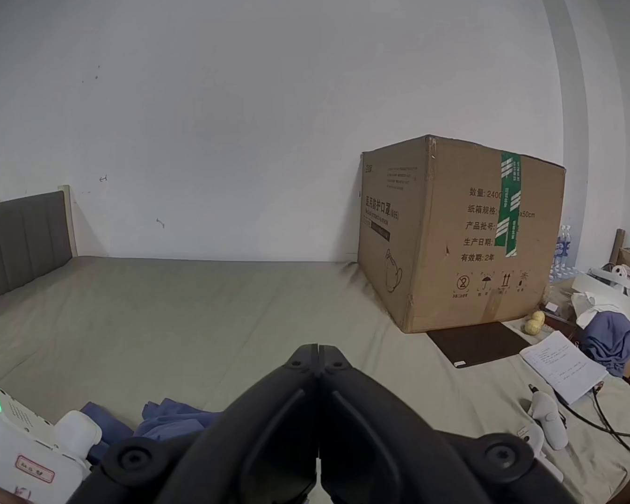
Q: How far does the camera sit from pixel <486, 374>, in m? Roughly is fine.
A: 0.47 m
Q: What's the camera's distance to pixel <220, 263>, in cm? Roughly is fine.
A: 111 cm
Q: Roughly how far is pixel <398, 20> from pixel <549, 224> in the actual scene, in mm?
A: 1114 mm
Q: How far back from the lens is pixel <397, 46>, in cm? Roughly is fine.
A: 95 cm
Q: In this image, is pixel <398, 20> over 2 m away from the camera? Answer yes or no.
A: no
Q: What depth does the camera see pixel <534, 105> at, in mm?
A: 1056 mm
